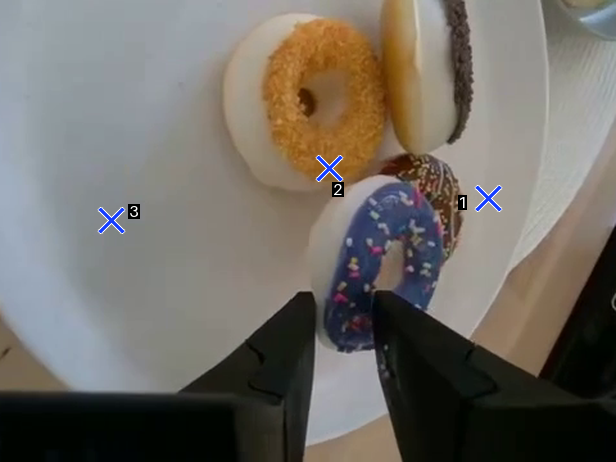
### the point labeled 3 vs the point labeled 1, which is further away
The point labeled 1 is deeper.

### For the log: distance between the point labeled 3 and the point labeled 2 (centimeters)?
Approximately 5.8 centimetres.

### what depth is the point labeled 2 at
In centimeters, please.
Roughly 11.6 centimetres.

